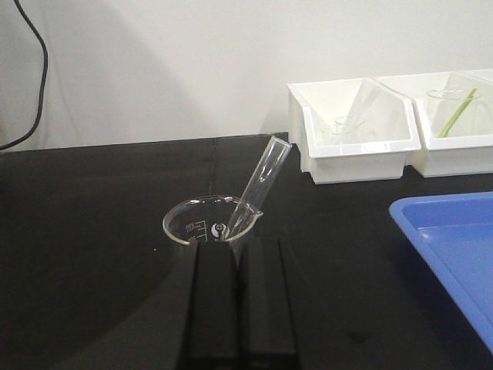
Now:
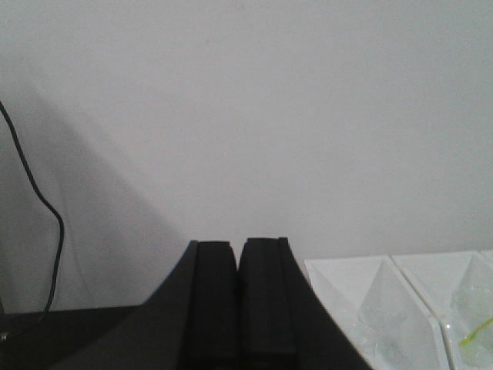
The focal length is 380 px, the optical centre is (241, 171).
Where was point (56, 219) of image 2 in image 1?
[41, 46]
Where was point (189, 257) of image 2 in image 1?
on the gripper
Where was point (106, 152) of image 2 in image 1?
out of view
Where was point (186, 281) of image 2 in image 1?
on the gripper
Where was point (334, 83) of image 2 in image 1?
out of view
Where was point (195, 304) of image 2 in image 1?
on the gripper
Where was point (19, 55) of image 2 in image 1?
out of view
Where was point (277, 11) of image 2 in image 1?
out of view
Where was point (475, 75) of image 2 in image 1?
out of view
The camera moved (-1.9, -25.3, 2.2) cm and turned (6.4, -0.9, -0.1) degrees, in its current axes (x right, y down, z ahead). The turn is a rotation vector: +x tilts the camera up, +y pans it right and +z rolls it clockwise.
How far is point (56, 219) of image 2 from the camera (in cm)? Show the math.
Same point in image 1: (41, 46)
Lens distortion: small
With the camera's turn undone = (41, 46) rotated by (-6.4, 0.9, 0.1) degrees = (54, 92)
Parallax in y = 92 - 219 = -127 px
Pixels from centre = 92 - 171 = -79 px
Depth = (focal length × move down - pixels from centre × move ahead) / parallax = (380 × (-25.3) - (-79) × 2.2) / (-127) = (-9614 - (-173.8)) / (-127) = -9440.2 / (-127) = 74.3 cm
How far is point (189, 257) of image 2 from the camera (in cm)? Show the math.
Same point in image 1: it moves with the camera, so can't triangulate
Estimated depth ≈ 10.4 cm
